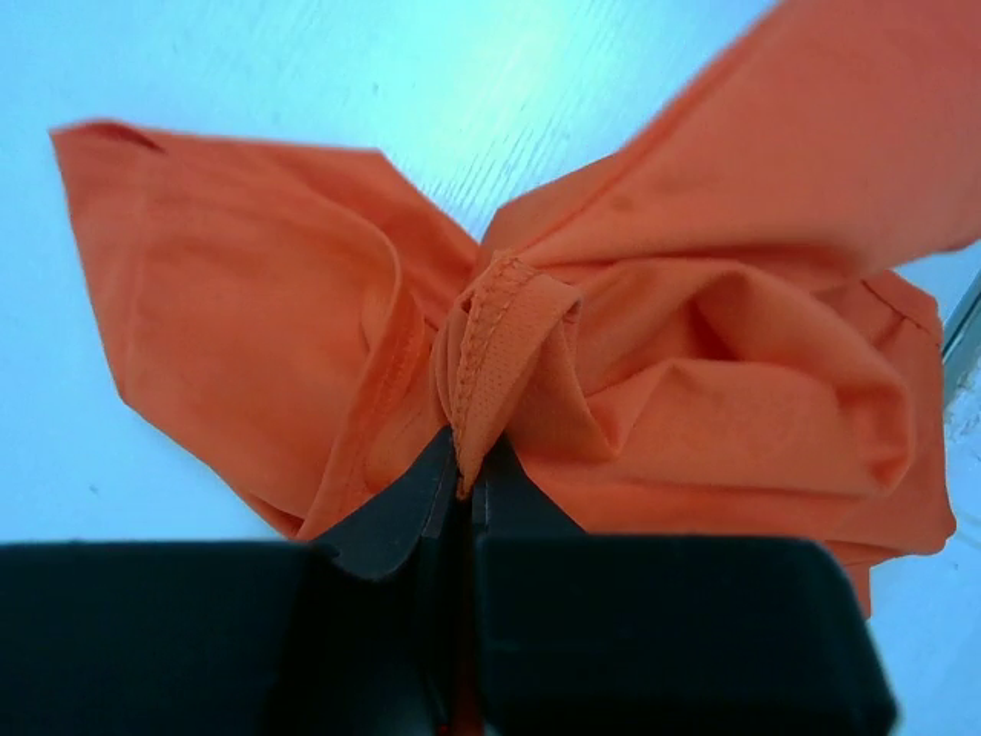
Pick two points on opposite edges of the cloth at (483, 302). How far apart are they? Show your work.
Actual span: about 38.3 cm
Opposite edges: (92, 302), (934, 302)
Span in pixels = 934 - 92 = 842 px
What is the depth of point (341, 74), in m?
0.245
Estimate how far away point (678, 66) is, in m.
0.260
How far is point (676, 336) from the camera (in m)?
0.231
